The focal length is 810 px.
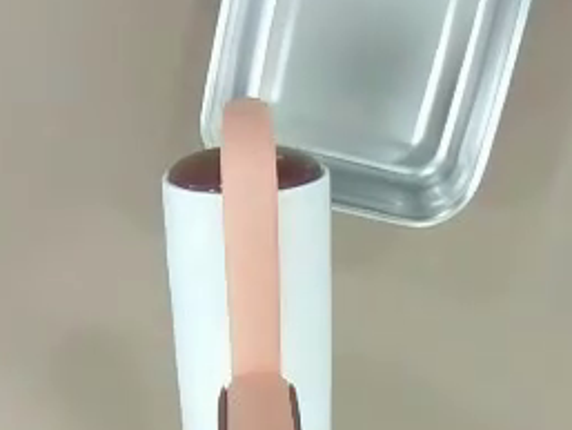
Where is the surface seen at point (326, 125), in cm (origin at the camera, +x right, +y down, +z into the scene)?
(2.0, -4.5, 41.0)

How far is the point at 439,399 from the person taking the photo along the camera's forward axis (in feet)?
1.454

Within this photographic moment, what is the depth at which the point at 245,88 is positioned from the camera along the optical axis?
0.398 m

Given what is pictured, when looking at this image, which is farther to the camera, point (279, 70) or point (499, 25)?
point (279, 70)

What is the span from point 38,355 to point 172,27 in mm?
207

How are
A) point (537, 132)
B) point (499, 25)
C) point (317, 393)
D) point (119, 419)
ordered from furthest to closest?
point (119, 419) → point (537, 132) → point (499, 25) → point (317, 393)

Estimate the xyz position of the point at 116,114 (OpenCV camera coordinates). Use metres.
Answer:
(-0.089, -0.054, 0.420)

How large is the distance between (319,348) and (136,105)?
240 millimetres

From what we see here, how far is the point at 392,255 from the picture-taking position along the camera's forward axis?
1.394 ft

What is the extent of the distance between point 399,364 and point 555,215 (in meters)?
0.119

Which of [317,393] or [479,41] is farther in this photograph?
[479,41]

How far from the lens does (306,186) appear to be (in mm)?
205

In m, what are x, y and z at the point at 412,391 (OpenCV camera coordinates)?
(0.072, 0.098, 0.443)

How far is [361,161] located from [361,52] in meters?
0.055

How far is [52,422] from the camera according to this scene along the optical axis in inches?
18.60

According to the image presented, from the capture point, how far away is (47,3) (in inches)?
16.11

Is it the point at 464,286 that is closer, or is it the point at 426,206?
the point at 426,206

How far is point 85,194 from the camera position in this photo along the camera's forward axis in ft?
1.423

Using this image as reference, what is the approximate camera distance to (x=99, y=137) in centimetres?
42.5

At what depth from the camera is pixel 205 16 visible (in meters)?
0.404

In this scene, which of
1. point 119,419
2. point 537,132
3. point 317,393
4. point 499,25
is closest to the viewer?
point 317,393

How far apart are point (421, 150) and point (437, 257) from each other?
0.191ft

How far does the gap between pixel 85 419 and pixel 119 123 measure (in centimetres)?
18.3
